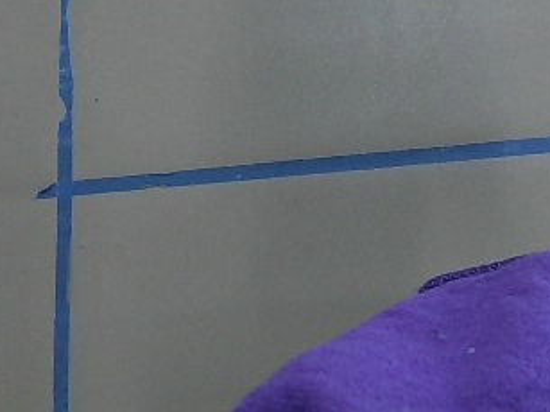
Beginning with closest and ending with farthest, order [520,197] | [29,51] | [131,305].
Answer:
[520,197] → [131,305] → [29,51]

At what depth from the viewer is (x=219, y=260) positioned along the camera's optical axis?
51.4 cm

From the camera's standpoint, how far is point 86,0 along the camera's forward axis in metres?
0.560

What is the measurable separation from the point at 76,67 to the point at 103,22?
0.114 ft

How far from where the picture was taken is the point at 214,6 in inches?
21.39

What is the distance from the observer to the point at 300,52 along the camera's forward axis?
0.527 m

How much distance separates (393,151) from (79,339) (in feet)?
0.736

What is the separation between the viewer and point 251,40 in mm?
534

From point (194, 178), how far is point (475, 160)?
0.575 ft

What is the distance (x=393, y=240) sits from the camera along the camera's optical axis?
1.630ft

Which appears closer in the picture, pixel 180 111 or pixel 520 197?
pixel 520 197

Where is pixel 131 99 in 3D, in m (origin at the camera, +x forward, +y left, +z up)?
(0.543, 0.093, 0.069)

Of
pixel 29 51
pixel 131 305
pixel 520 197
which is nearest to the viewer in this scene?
pixel 520 197

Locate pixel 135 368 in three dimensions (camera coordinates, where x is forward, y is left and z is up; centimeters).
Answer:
(51.3, 8.4, -9.8)

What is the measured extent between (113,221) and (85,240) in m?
0.022

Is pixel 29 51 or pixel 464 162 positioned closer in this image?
pixel 464 162

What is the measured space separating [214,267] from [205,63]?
0.133m

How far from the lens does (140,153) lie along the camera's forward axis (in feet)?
1.755

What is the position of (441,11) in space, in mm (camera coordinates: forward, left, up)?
(514, -105, 123)

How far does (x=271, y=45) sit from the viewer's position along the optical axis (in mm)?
532

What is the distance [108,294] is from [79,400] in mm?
65

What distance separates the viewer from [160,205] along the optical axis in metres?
0.527

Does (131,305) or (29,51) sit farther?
(29,51)
